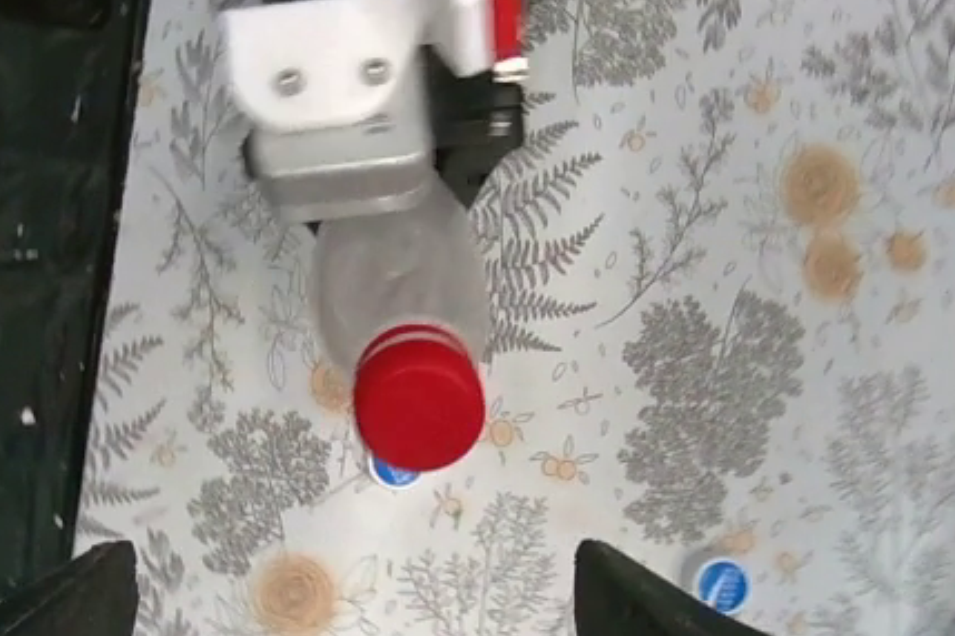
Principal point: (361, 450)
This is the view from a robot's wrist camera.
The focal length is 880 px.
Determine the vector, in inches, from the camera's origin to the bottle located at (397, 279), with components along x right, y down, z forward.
(0.4, -1.8, 9.3)
